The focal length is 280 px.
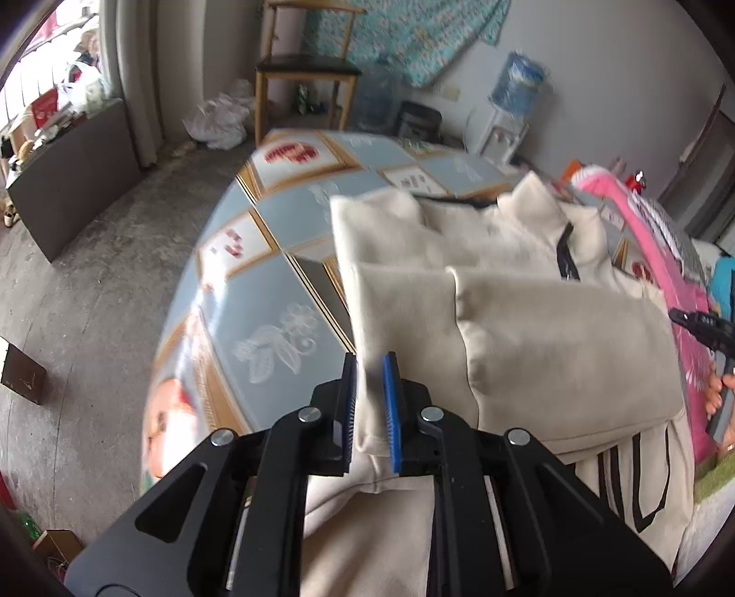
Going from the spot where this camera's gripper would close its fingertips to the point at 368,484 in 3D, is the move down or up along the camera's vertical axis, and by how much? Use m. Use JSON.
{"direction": "down", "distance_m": 0.052}

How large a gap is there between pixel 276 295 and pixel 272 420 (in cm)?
8.0

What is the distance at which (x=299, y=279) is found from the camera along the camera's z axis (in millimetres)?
190

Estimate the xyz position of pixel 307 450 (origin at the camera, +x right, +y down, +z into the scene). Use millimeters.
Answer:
(-16, 42, 66)

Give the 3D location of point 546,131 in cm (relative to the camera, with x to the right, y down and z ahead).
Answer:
(122.6, -111.6, 142.5)

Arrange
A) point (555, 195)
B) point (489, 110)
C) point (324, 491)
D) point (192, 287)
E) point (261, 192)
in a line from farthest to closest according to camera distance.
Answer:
point (489, 110) → point (555, 195) → point (261, 192) → point (192, 287) → point (324, 491)

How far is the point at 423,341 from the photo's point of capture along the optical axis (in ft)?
0.506

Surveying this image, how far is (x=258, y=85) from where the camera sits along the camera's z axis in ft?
2.548

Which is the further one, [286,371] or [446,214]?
[446,214]

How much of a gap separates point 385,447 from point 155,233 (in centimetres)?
97.6

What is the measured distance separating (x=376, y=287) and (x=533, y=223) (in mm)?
218

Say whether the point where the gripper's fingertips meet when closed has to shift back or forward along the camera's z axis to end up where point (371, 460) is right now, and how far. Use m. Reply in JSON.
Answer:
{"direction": "back", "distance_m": 0.019}

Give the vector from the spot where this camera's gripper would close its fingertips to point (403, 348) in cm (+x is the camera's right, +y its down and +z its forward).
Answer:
(1.9, -0.5, 1.5)

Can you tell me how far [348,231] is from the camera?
19.8 centimetres

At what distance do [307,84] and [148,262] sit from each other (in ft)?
4.250

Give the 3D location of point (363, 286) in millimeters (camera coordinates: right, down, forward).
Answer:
(-3, -3, 154)

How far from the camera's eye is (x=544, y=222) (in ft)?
0.862

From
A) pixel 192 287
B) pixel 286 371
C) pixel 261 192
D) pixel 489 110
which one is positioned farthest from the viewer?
pixel 489 110

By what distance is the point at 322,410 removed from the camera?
81 millimetres

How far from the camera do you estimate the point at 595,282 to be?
0.265m

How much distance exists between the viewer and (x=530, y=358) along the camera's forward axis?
0.173m

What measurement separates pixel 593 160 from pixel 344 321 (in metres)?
2.432

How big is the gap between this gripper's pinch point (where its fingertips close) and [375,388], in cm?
1.3

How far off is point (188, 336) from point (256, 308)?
0.173ft

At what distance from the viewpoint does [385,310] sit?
152 millimetres

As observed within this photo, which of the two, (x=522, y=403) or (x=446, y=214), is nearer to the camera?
(x=522, y=403)

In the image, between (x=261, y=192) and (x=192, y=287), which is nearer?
(x=192, y=287)
